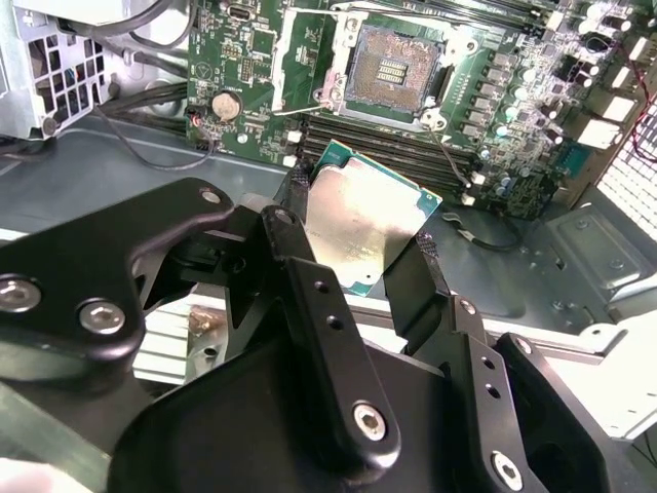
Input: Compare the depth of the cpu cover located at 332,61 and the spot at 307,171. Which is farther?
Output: cpu cover located at 332,61
